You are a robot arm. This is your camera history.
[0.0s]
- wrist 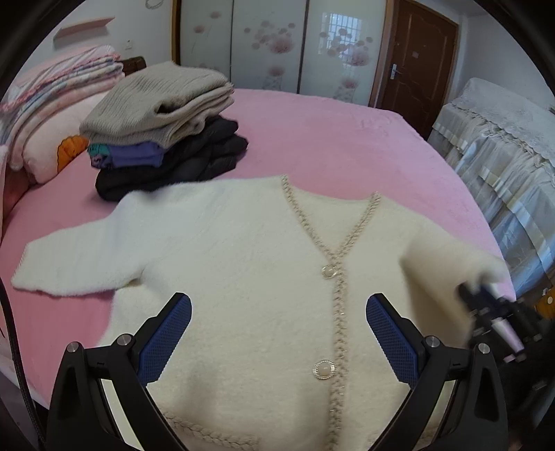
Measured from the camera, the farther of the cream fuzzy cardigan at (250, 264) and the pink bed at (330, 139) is the pink bed.
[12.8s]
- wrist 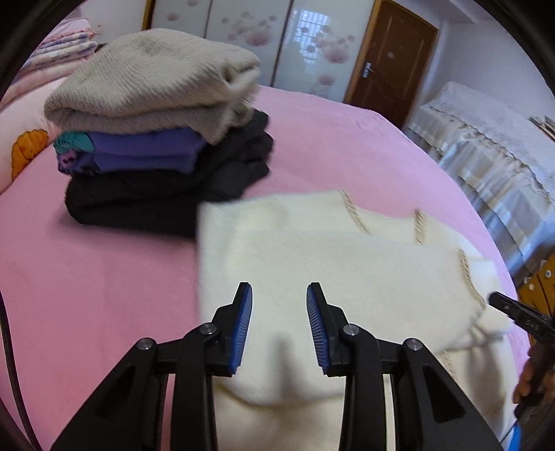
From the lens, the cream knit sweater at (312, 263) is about 23.0 cm away.
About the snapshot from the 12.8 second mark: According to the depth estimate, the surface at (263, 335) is 16.3 cm from the camera.
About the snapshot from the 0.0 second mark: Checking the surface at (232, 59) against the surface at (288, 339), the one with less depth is the surface at (288, 339).
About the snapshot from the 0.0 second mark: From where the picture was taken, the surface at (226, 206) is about 34.0 cm away.
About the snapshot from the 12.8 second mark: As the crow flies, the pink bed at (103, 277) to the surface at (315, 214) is 28.0 cm.
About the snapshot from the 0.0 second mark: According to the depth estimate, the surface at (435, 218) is 37.8 cm from the camera.
